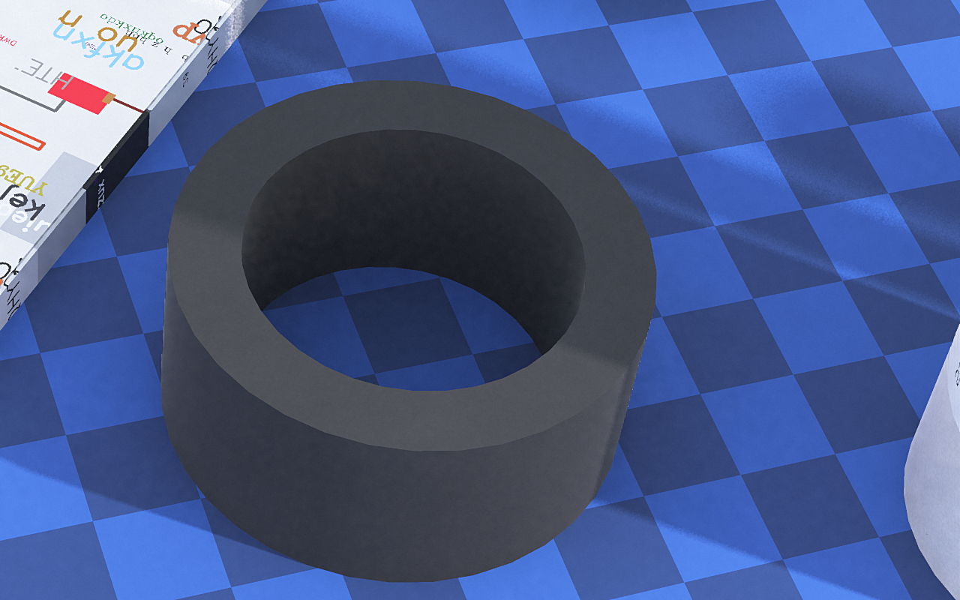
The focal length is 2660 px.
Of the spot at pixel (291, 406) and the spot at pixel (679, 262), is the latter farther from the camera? Yes.
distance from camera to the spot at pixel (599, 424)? Roughly 22.6 inches.
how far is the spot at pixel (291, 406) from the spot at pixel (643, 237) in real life Roughly 3.7 inches.
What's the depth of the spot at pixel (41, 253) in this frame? Roughly 24.4 inches.
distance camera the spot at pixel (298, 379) Roughly 21.9 inches.
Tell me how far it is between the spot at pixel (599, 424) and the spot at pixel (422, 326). Roughly 2.9 inches.
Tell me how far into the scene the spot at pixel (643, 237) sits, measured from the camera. Roughly 23.4 inches.
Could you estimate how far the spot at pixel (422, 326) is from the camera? Roughly 24.9 inches.
